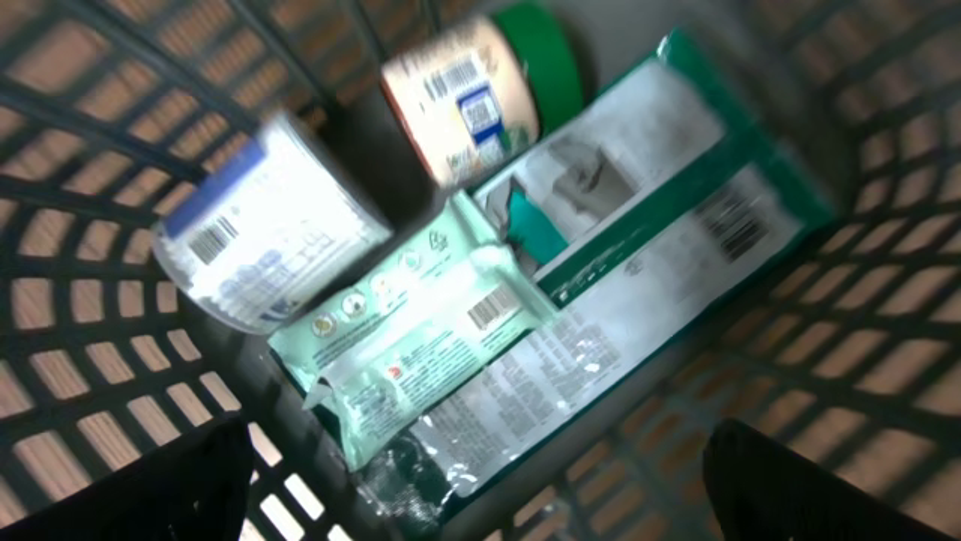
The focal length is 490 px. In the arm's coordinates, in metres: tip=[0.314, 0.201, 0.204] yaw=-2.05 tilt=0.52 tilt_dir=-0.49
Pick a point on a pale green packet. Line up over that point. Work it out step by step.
Pale green packet: at (458, 323)
Going straight down, the gripper lands at: (479, 357)
Gap right in the picture ≈ -0.011 m
Gap up in the picture ≈ 0.017 m
Picture right, in the arm's axes = (cos(yaw), sin(yaw)) = (cos(-2.05), sin(-2.05)) = (-0.461, -0.887)
Picture up, in the arm's axes = (-sin(yaw), cos(yaw)) = (0.887, -0.461)
Move = gap right × picture right + gap up × picture up = -0.011 × (-0.461, -0.887) + 0.017 × (0.887, -0.461) = (0.020, 0.002) m
New position = tip + move = (0.314, 0.201) + (0.020, 0.002) = (0.334, 0.203) m
Distance to move = √(0.020² + 0.002²) = 0.02010 m
Lined up to begin with (within 0.02 m)? 0.02010 ≥ 0.02, so no
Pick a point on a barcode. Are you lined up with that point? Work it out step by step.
Barcode: at (732, 223)
Going straight down, the gripper lands at: (479, 357)
Gap right in the picture ≈ 0.138 m
Gap up in the picture ≈ 0.073 m
Picture right, in the arm's axes = (cos(yaw), sin(yaw)) = (cos(-2.05), sin(-2.05)) = (-0.461, -0.887)
Picture up, in the arm's axes = (-sin(yaw), cos(yaw)) = (0.887, -0.461)
Move = gap right × picture right + gap up × picture up = 0.138 × (-0.461, -0.887) + 0.073 × (0.887, -0.461) = (0.001, -0.156) m
New position = tip + move = (0.314, 0.201) + (0.001, -0.156) = (0.315, 0.045) m
Distance to move = √(0.001² + (-0.156)²) = 0.156 m
Lined up (within 0.02 m)? 0.156 ≥ 0.02, so no
